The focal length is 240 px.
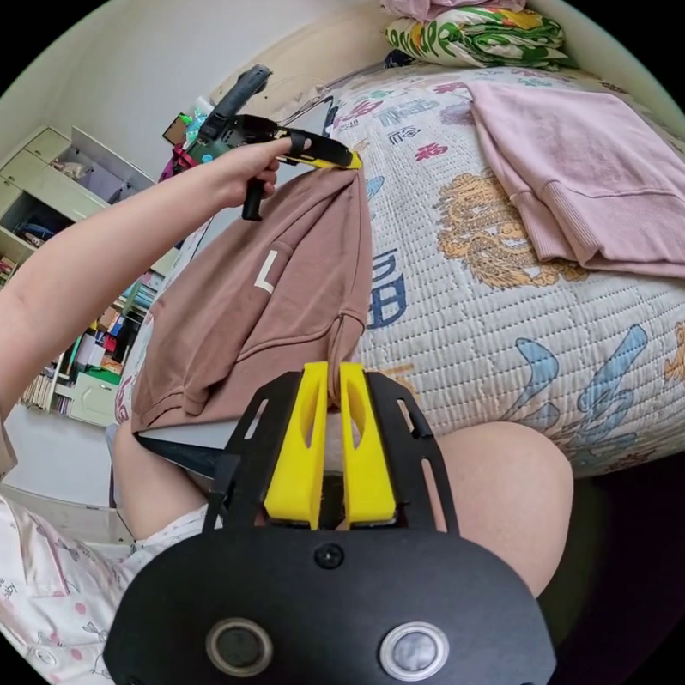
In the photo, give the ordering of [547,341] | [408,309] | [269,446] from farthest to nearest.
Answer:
1. [408,309]
2. [547,341]
3. [269,446]

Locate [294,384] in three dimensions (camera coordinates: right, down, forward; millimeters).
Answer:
(-21, 18, 101)

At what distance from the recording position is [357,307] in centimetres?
20.9

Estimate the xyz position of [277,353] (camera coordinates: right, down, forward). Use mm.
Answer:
(-63, 10, 231)

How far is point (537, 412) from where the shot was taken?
0.133 metres

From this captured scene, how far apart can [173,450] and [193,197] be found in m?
0.345

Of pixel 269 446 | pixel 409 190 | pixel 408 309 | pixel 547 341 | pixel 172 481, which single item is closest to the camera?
pixel 269 446

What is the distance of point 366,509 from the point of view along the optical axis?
0.055m

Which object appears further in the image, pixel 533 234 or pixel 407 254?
pixel 407 254

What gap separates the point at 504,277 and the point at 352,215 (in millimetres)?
187

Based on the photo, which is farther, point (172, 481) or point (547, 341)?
point (172, 481)

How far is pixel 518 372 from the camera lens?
0.140 meters

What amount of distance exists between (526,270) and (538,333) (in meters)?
0.053

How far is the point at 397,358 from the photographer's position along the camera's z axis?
186mm

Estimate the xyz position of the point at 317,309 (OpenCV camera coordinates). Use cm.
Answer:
(-2.4, -3.2, 23.0)

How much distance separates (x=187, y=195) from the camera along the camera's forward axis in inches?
8.32

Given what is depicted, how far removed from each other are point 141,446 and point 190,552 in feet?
1.882

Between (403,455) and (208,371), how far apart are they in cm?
24.6

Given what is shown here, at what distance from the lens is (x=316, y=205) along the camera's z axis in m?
0.298

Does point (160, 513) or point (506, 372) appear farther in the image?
point (160, 513)

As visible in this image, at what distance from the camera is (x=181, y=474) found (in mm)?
400

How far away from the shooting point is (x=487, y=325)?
0.157m

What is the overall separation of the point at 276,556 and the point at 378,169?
16.82 inches
